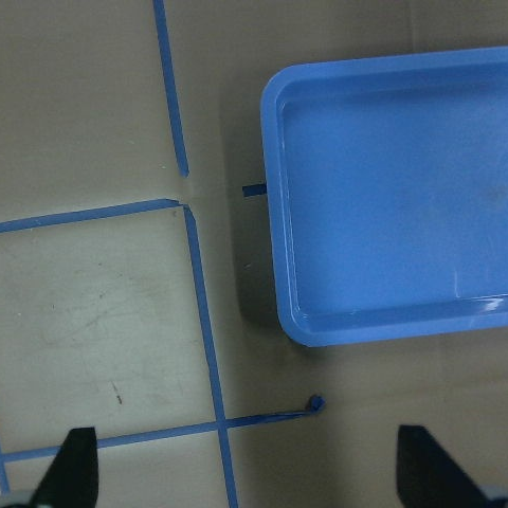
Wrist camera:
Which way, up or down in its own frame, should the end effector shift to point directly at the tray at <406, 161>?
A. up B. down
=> A.
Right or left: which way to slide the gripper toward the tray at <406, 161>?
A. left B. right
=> B.
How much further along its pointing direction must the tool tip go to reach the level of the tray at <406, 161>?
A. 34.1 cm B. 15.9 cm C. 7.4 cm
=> A.
